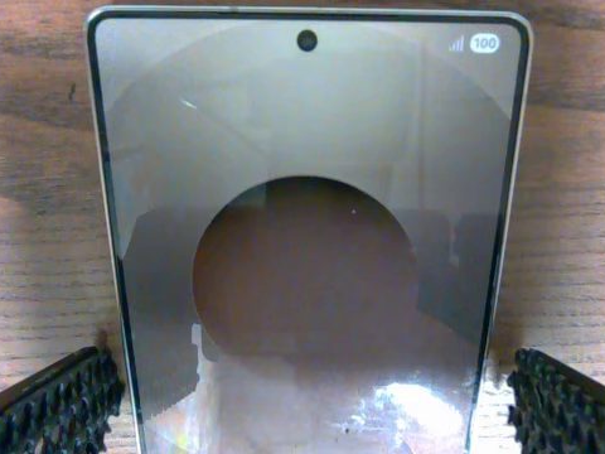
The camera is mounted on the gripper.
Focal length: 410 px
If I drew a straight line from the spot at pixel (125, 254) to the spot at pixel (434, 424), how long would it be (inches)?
3.1

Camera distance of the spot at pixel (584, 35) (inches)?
3.0

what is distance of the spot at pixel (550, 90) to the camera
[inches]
3.1

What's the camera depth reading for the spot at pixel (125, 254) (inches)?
3.3

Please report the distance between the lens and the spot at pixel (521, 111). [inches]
3.0

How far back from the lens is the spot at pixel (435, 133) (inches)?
3.0

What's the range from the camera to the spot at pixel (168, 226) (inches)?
3.2

